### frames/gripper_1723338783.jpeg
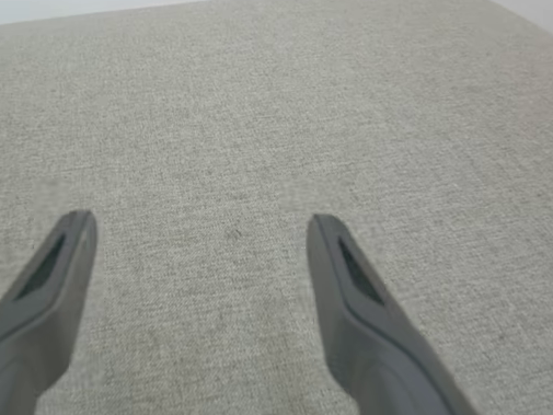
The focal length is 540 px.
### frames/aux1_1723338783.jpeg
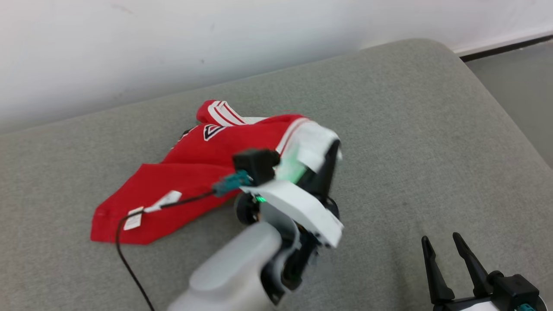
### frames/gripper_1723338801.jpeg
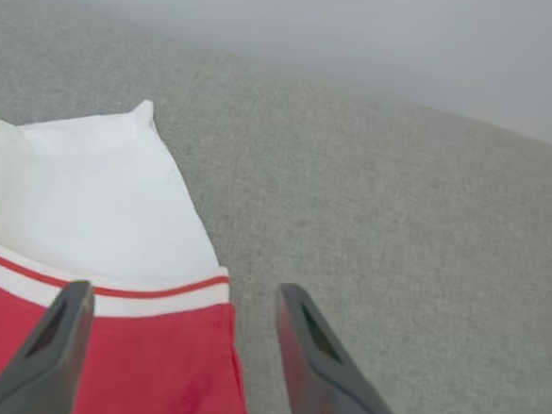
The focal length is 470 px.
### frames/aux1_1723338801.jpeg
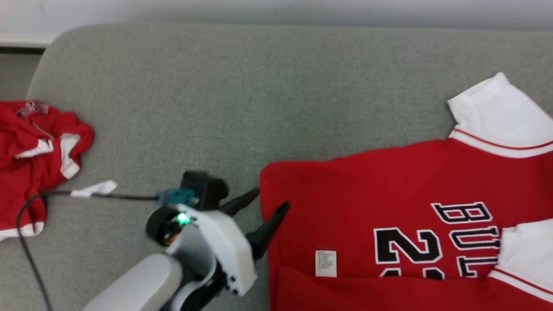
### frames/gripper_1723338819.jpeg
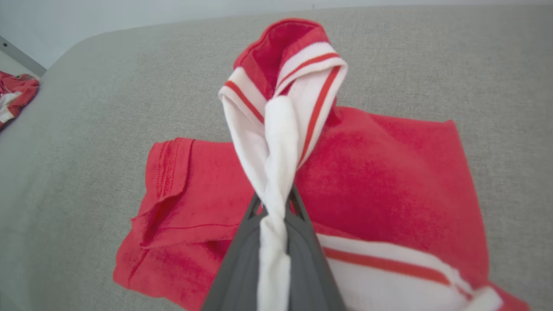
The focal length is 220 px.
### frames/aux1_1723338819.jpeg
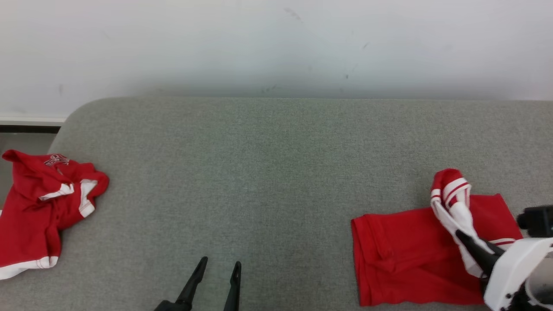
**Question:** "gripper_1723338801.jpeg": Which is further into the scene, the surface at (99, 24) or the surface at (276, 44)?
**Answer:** The surface at (276, 44).

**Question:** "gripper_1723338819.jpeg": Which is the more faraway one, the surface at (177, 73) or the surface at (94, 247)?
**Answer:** The surface at (177, 73).

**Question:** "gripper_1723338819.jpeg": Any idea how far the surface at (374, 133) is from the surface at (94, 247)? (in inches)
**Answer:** 10.6 inches.

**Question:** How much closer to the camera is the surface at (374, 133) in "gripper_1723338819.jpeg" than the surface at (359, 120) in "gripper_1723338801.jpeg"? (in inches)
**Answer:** 6.7 inches.

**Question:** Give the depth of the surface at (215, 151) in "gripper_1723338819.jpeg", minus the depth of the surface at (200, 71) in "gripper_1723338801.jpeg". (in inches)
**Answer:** -5.0 inches.

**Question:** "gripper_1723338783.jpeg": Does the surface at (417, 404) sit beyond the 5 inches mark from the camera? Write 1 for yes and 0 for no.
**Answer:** 0

